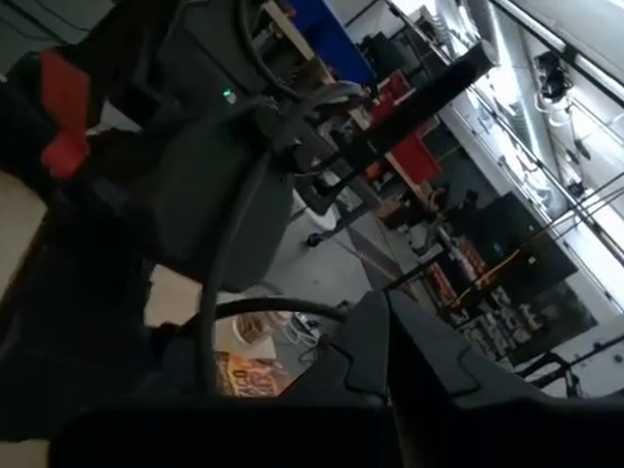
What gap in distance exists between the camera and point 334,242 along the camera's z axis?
3992mm

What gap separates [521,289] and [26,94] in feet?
8.749

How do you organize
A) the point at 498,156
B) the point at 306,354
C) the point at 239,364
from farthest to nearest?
the point at 498,156 → the point at 306,354 → the point at 239,364

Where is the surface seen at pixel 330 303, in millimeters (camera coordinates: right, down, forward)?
(145, 512, 3113)

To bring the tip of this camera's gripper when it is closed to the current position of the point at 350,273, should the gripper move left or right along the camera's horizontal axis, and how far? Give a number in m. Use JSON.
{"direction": "right", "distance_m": 0.333}

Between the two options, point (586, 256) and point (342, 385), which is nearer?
point (342, 385)

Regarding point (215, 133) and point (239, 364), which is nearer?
point (215, 133)

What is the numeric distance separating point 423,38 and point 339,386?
5449 mm

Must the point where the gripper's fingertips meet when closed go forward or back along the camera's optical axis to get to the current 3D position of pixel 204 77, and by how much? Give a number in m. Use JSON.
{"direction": "forward", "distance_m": 0.136}

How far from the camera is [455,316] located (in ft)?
9.003

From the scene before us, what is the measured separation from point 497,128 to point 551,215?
135.6 centimetres

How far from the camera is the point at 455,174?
17.593ft

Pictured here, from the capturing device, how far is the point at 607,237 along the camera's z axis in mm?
4227

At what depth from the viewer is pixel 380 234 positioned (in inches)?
206.32

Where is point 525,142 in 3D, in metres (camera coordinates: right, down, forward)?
(2.700, -1.155, 5.144)

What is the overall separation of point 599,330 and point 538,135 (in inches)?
98.39

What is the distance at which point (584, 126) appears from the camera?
4436mm

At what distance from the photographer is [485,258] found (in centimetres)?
263.6

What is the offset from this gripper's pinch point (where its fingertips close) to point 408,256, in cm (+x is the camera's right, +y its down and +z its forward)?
(123.2, 27.5, 526.3)

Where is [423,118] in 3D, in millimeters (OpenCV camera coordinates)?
(471, -484, 1758)

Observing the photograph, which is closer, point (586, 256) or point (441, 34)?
point (586, 256)

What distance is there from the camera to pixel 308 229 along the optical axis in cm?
364.8

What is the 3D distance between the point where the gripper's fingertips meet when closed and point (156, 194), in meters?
0.090

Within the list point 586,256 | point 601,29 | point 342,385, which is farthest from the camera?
point 586,256

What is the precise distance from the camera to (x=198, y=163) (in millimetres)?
161

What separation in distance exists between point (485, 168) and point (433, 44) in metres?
1.649

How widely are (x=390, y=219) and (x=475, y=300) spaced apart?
3079mm
